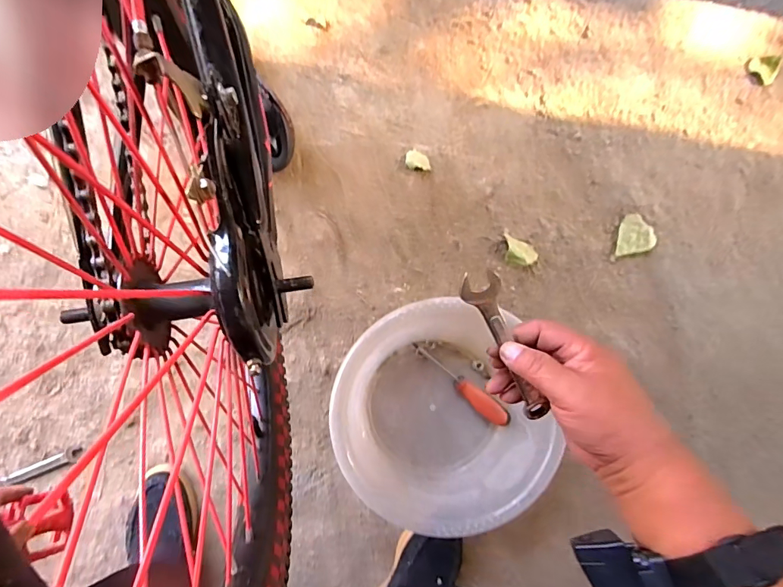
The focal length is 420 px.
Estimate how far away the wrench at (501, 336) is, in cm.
33.7
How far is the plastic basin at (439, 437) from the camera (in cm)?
67.3
